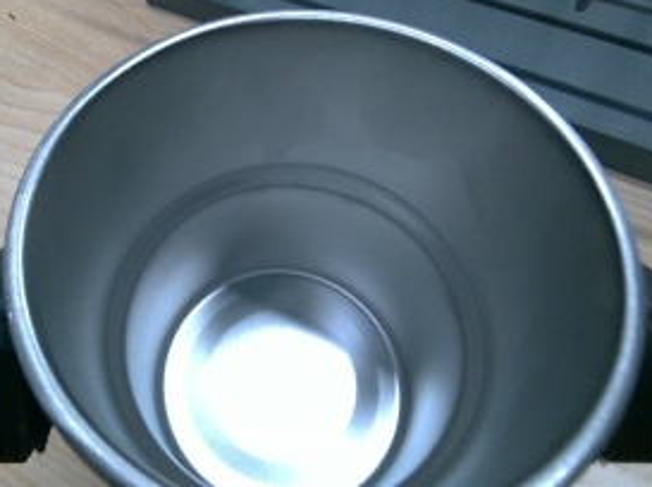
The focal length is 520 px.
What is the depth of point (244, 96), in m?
0.085
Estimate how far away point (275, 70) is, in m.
0.082
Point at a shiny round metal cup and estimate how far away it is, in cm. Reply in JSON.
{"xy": [323, 261], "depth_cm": 11.6}
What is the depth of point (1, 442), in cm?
7.0
